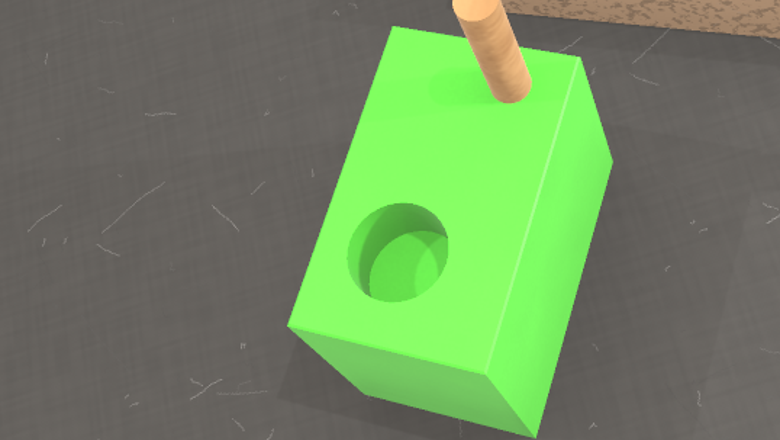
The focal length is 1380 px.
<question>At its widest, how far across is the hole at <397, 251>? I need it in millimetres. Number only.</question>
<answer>23</answer>
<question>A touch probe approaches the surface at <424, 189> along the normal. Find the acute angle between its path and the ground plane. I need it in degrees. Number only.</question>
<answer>90</answer>
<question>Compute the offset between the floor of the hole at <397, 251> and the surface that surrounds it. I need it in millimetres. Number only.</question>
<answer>17</answer>
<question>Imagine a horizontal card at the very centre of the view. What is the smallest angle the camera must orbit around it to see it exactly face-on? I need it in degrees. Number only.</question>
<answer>27</answer>
